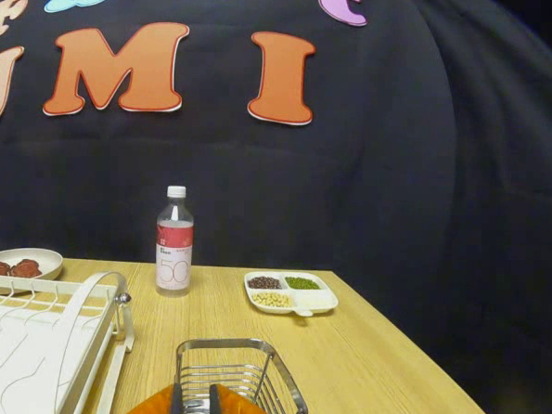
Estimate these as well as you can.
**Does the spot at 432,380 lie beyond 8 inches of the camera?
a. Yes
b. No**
a

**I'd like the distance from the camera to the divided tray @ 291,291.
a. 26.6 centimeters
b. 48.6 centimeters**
b

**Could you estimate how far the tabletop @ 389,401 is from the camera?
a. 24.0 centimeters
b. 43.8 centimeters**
a

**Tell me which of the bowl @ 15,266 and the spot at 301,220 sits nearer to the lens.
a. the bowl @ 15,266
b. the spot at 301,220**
a

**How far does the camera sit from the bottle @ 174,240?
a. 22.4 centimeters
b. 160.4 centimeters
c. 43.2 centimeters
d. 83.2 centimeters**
c

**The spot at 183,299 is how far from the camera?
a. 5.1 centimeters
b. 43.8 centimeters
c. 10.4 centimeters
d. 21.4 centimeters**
b

